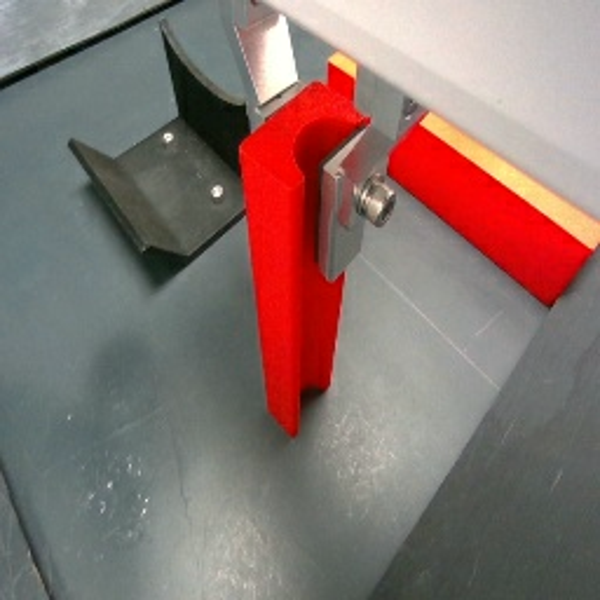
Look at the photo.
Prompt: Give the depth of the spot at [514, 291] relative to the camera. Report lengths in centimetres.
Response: 27.2 centimetres.

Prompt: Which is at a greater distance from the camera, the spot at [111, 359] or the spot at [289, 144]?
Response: The spot at [111, 359].

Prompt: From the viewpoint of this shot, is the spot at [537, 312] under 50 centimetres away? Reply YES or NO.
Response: YES.

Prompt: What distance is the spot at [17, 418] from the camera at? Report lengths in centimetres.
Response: 23.2 centimetres.

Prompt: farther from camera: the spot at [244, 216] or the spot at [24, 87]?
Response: The spot at [24, 87].

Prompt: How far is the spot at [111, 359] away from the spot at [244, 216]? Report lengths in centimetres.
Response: 13.2 centimetres.

